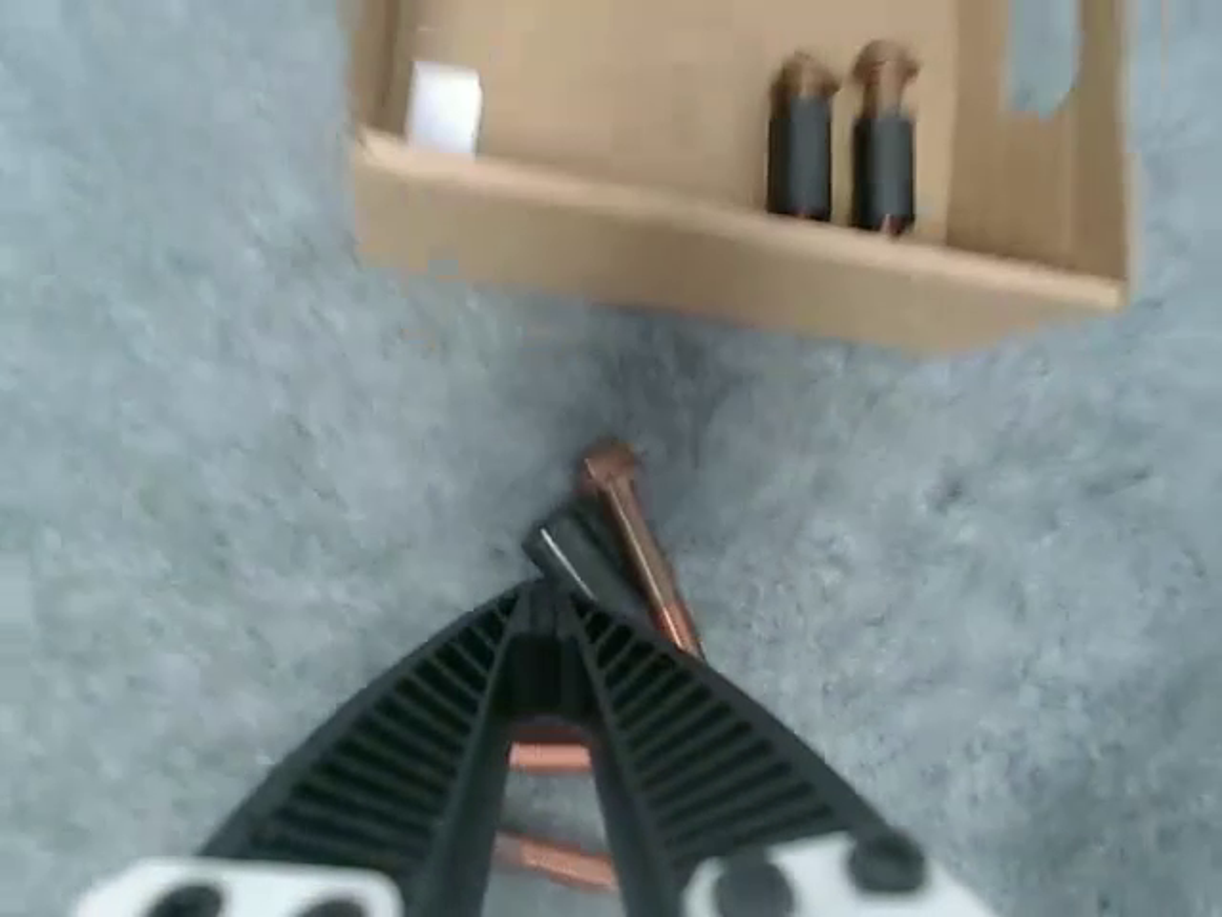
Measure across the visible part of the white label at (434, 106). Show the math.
Actual size ≈ 1.9 cm
Edge pixels: (410, 103), (480, 112)
Apparent size = √((480 - 410)² + (112 - 103)²) = 71 px
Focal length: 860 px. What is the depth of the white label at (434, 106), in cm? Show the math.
Distance = focal length · actual size / apparent size = 860 · 1.9 / 71 = 23.0 cm
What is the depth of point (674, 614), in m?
0.238
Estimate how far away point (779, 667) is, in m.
0.254
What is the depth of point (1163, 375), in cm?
30.1
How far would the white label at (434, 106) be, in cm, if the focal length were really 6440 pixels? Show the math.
Distance = focal length · actual size / apparent size = 6440 · 1.9 / 71 = 172.3 cm
